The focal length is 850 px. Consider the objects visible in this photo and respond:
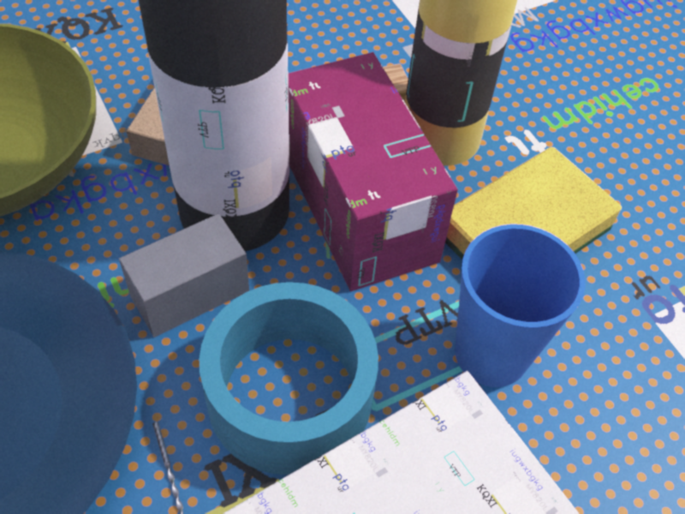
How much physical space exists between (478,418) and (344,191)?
0.152 metres

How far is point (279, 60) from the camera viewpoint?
17.84 inches

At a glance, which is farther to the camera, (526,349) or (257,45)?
(526,349)

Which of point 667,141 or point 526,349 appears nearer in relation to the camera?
point 526,349

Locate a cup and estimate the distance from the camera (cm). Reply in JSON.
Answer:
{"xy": [516, 290], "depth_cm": 50.9}

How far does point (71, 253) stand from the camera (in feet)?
1.828

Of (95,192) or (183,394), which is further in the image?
(95,192)

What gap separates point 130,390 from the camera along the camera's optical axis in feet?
1.582

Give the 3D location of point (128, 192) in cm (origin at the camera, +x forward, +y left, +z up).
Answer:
(58.8, 14.8, 4.5)

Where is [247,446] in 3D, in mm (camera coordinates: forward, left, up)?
(457, 52, -102)

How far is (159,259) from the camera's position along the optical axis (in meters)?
0.505

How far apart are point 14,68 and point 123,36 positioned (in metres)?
0.095

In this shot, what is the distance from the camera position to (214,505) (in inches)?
18.38

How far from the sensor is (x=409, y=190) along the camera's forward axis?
1.634 ft

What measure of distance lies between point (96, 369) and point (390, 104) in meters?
0.242

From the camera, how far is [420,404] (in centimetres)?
43.9

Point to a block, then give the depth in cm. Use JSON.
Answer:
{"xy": [186, 274], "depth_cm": 50.0}

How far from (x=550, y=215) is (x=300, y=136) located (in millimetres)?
172

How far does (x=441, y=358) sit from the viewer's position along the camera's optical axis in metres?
0.525
